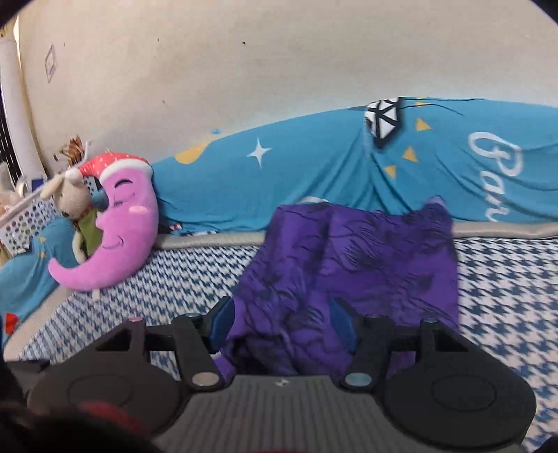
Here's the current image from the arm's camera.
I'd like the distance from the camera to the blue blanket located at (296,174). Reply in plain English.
Depth: 38.7 cm.

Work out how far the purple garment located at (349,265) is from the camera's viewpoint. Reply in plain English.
About 25.4 cm.

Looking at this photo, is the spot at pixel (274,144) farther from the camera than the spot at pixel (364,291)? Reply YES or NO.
YES

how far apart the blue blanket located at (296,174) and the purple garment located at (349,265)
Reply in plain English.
Close to 18.8 cm.

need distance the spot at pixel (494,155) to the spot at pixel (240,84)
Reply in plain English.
Approximately 45.5 cm.

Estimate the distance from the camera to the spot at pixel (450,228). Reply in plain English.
About 24.7 cm from the camera.

